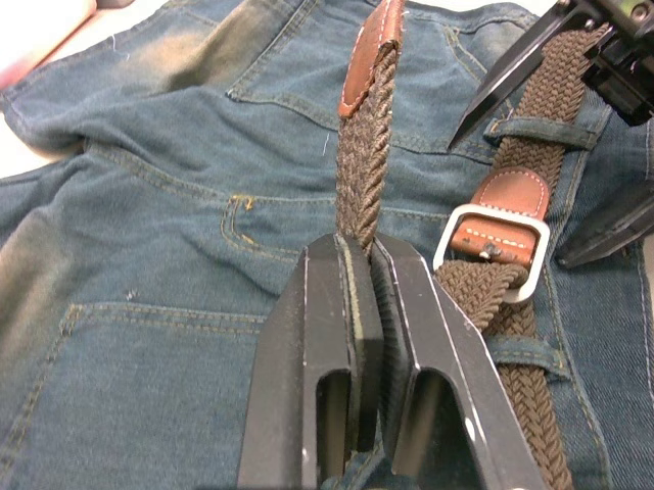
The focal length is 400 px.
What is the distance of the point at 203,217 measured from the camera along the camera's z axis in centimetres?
25.6

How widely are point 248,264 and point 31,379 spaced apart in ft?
0.41

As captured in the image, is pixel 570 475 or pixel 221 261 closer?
pixel 570 475

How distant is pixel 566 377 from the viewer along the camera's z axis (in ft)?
0.51

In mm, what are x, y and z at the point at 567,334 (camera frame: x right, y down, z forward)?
(107, 41, 177)

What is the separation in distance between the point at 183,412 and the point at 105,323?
71 mm

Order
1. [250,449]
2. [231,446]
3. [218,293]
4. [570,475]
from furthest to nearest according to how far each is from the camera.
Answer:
1. [218,293]
2. [231,446]
3. [570,475]
4. [250,449]

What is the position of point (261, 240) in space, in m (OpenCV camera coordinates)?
(-0.037, -0.001, 0.235)

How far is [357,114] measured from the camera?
0.10 m

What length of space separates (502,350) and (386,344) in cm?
12.2

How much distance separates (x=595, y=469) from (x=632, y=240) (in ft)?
0.32

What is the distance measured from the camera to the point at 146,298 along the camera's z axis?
8.85 inches

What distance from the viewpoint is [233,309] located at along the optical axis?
8.43 inches

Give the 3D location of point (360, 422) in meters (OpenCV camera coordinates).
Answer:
(0.006, 0.029, 0.064)

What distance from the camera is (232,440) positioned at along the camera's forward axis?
0.18 m

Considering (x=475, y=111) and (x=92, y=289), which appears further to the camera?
(x=92, y=289)

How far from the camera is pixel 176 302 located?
0.22m

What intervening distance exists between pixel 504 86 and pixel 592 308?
112mm

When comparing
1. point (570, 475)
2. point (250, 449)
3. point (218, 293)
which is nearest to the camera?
point (250, 449)

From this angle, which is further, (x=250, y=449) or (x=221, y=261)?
(x=221, y=261)

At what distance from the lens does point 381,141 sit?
87 mm

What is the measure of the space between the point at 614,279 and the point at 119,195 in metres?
0.29

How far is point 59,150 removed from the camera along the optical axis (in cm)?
30.4
